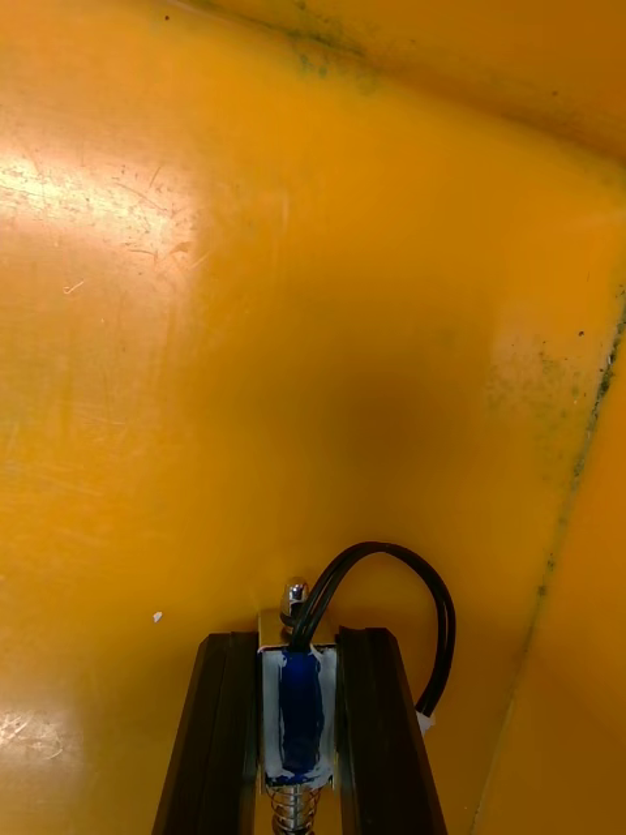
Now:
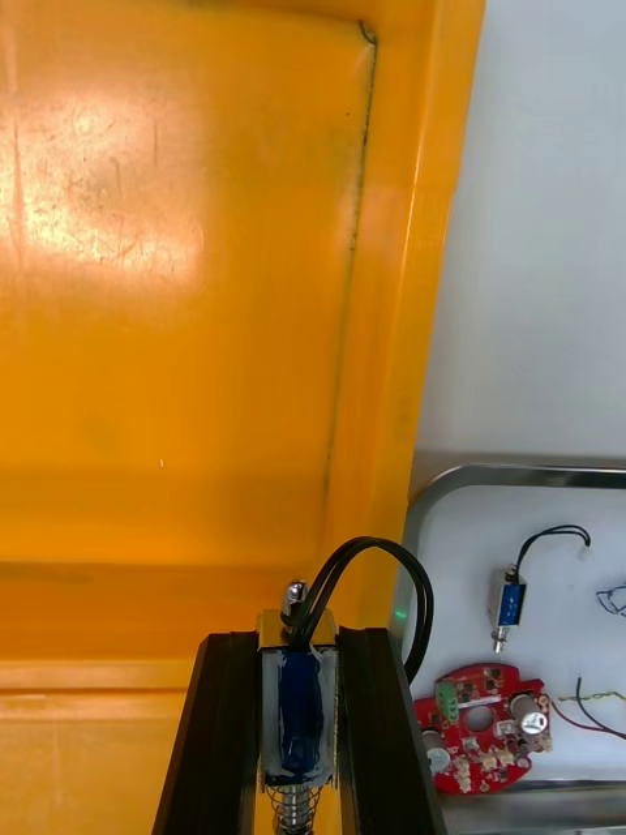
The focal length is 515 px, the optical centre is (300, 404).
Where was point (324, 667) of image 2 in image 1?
moved
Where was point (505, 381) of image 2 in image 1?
out of view
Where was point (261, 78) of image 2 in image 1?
[424, 240]
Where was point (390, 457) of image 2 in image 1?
out of view
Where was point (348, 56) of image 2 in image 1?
[599, 225]
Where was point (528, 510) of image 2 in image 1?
out of view
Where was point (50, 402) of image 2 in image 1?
out of view
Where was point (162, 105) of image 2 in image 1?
[197, 261]
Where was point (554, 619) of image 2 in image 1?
out of view
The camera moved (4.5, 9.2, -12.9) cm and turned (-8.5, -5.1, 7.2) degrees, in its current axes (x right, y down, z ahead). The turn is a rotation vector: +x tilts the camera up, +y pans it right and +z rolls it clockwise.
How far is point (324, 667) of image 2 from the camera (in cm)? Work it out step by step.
Match in image 1: it moved, so can't triangulate
Depth by eye ≈ 9.3 cm
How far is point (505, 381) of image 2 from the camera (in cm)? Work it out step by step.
Match in image 1: out of view, so can't triangulate
Depth by eye ≈ 27.3 cm
